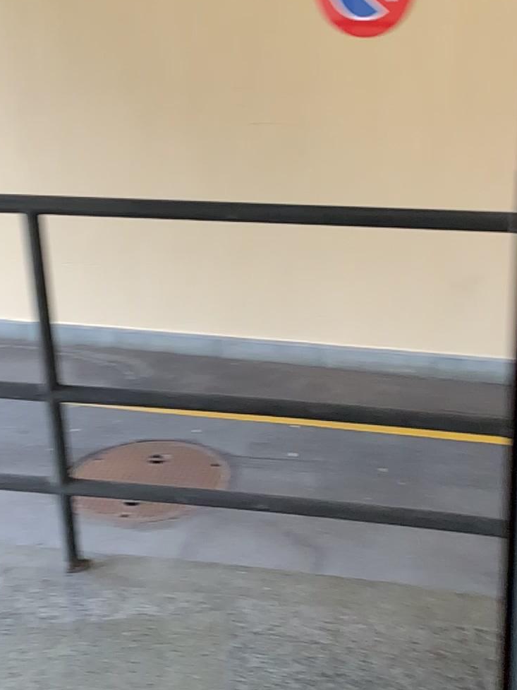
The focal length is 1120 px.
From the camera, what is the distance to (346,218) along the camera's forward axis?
7.71 feet

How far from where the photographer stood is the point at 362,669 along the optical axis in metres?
2.37

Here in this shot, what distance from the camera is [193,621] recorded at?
256cm

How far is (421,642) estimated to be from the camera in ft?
8.01

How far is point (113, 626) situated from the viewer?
2558 mm
